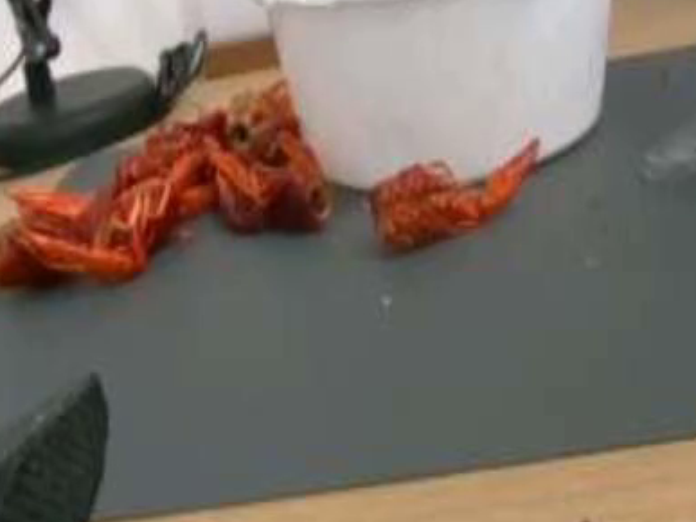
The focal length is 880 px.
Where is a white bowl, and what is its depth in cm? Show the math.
Pixel: (443, 36)
Endpoints: (289, 84), (609, 13)
Apparent size = sqrt((609 - 289)**2 + (84 - 13)**2) = 328 px
Actual size ~ 18.0 cm
Depth = focal length * actual size / apparent size = 880 * 18.0 / 328 = 48.3 cm
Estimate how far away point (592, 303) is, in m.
0.359
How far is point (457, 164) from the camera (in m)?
0.472
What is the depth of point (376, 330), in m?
0.373
